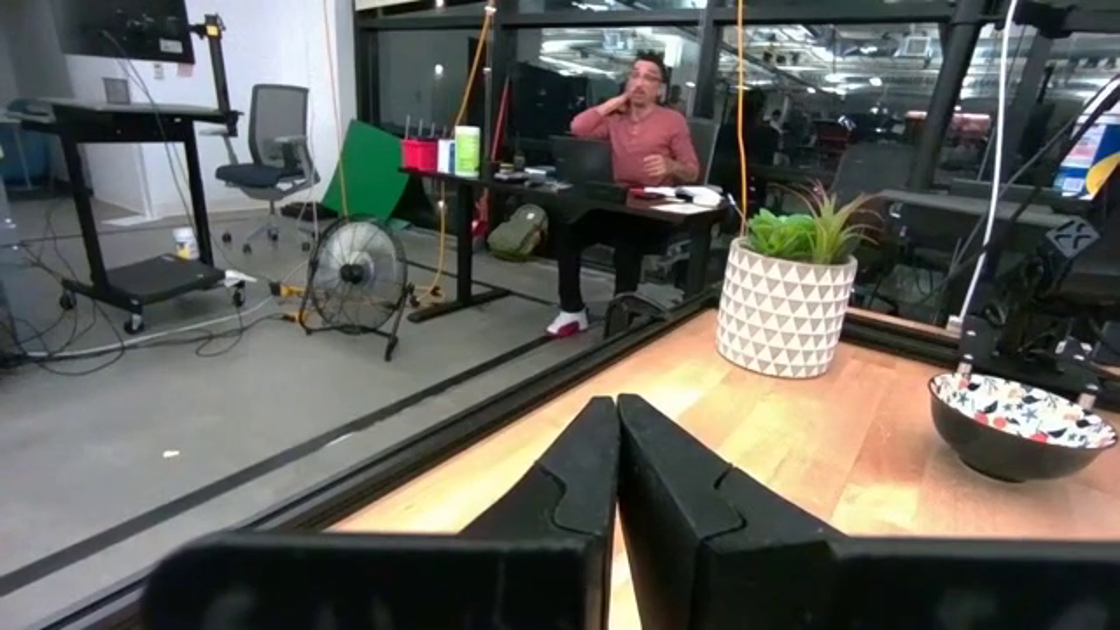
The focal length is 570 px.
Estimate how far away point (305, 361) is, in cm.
236.1
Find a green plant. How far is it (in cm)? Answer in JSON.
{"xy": [814, 237], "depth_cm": 58.4}
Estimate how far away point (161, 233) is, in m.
3.499
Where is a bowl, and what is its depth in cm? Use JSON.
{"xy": [998, 408], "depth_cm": 49.3}
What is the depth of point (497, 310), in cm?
313.2
